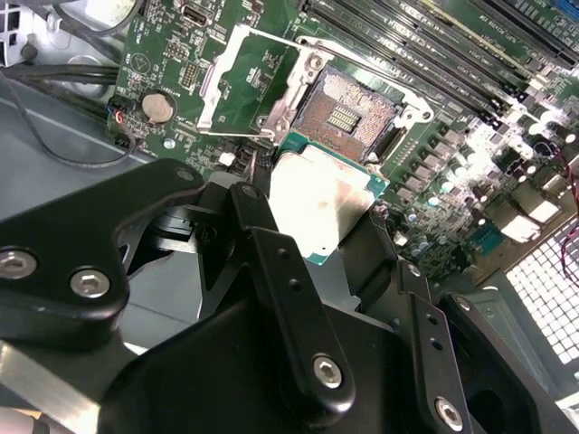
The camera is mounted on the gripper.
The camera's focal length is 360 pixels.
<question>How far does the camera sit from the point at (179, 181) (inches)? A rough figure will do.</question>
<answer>4 inches.</answer>
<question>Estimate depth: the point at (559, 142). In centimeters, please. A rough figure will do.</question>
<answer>25 centimeters.</answer>
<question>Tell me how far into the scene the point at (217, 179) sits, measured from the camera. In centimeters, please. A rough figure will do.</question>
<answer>13 centimeters.</answer>
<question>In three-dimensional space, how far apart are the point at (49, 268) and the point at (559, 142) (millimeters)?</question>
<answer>300 millimeters.</answer>
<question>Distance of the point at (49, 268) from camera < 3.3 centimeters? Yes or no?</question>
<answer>No.</answer>
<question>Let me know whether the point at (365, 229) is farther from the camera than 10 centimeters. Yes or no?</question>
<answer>Yes.</answer>
